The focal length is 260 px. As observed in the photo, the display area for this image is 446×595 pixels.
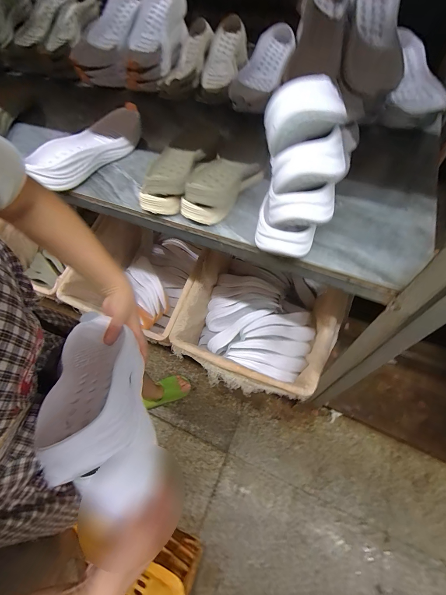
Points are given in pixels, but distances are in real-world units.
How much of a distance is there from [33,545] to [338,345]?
1151 millimetres

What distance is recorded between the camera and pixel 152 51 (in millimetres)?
736

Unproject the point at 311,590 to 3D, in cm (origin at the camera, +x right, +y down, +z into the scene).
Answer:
(29.7, 98.3, 89.2)

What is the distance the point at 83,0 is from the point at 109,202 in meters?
0.914

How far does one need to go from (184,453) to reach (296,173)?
114.7 centimetres

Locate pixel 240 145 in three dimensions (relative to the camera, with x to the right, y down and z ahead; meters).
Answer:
(0.041, -0.368, 0.637)

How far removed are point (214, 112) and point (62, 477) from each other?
79.8cm

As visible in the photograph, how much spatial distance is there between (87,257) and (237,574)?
1.162 m

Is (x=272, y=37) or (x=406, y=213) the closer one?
(x=406, y=213)

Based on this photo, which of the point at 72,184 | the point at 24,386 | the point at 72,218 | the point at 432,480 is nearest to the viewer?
the point at 24,386

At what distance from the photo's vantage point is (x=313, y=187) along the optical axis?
1.076 feet

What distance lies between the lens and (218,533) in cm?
97.3

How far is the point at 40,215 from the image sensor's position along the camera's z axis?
0.390 metres

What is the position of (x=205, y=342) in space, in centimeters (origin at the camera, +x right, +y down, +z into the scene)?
(-7.5, 18.5, 108.9)

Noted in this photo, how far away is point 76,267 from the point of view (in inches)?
17.01

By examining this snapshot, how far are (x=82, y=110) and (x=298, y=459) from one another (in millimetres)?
1539

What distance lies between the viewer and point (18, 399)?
0.842 ft

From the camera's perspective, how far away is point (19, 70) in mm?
884

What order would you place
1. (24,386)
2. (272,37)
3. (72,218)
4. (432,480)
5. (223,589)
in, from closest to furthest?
(24,386), (72,218), (272,37), (223,589), (432,480)

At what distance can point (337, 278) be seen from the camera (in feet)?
1.364

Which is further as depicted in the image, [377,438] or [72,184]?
[377,438]

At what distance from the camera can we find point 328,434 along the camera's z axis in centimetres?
112.0

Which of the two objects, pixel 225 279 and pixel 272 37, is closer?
pixel 272 37
